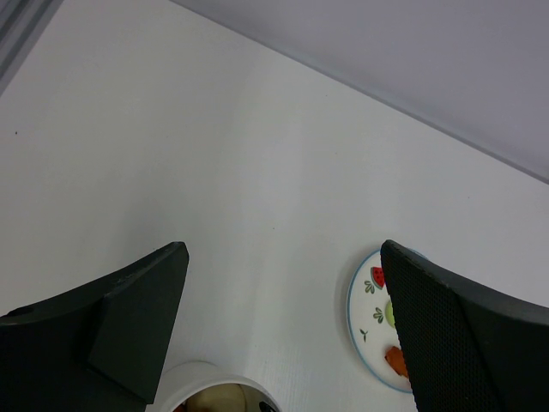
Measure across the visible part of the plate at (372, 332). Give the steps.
True size: about 15.8 cm
Opposite edges: (359, 267), (385, 383)
Size in pixels = sqrt((385 - 359)^2 + (383 - 267)^2) = 119 px
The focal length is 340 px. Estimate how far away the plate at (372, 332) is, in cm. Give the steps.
Distance from the camera = focal length * true size / size in pixels = 340 * 15.8 / 119 = 45.1 cm
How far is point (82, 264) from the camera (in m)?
0.367
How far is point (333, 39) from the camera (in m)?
0.559
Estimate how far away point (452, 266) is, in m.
0.576
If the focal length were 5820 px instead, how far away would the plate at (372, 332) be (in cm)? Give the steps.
Distance from the camera = focal length * true size / size in pixels = 5820 * 15.8 / 119 = 772.7 cm
